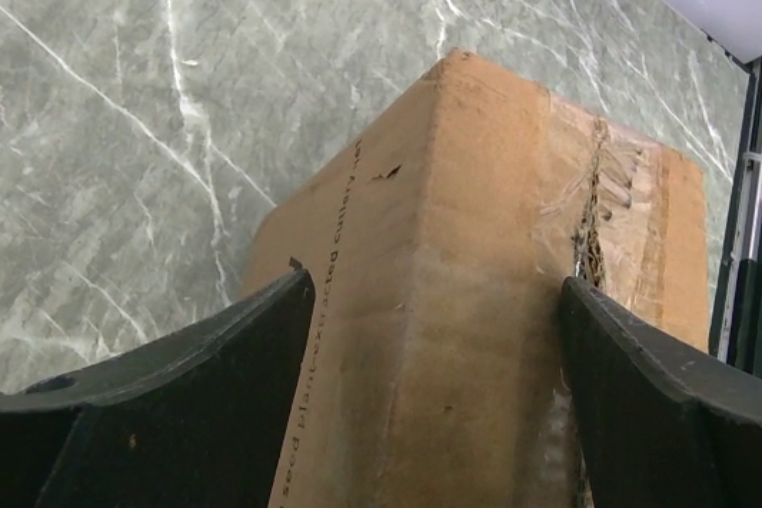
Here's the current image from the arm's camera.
Measured from the fingertips, the box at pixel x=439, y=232 is 2.3 centimeters away.
